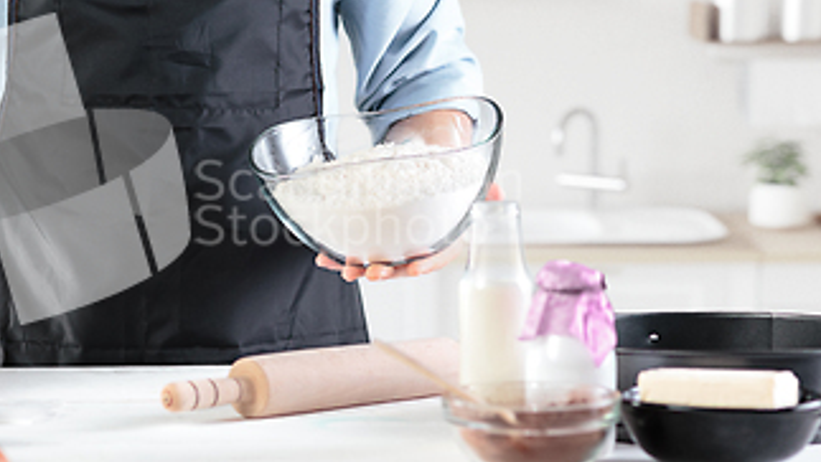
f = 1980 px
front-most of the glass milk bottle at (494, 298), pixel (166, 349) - the glass milk bottle at (494, 298)
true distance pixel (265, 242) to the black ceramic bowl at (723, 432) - 0.6 m
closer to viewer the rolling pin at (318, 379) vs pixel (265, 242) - the rolling pin at (318, 379)
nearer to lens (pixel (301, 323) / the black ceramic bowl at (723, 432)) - the black ceramic bowl at (723, 432)
